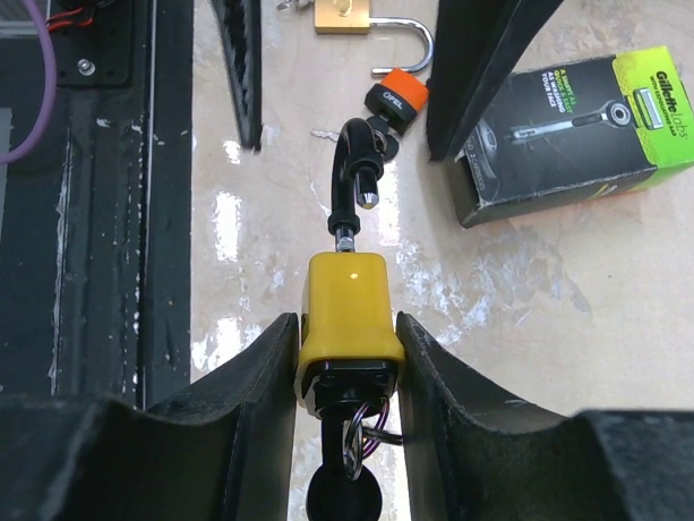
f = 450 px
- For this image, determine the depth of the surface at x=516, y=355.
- Roughly 366 mm.
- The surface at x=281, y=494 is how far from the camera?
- Close to 103 mm.
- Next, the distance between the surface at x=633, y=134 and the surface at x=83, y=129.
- 443 mm
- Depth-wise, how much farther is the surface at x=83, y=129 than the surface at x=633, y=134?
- Estimated 59 mm.
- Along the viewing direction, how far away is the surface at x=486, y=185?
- About 311 mm from the camera.
